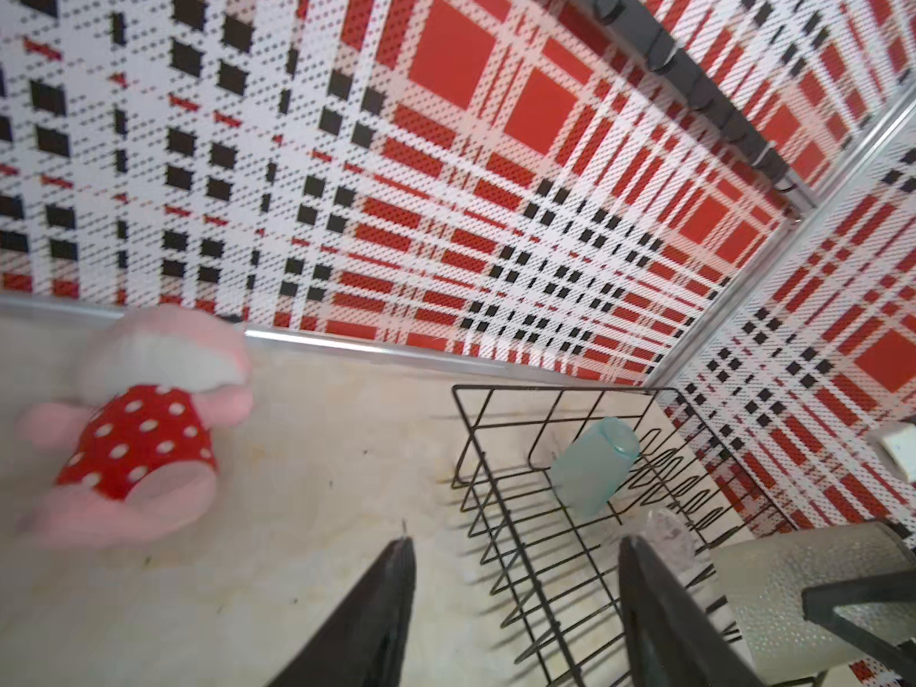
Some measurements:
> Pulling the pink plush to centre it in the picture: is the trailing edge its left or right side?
left
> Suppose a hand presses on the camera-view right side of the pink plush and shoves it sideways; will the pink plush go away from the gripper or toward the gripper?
away from the gripper
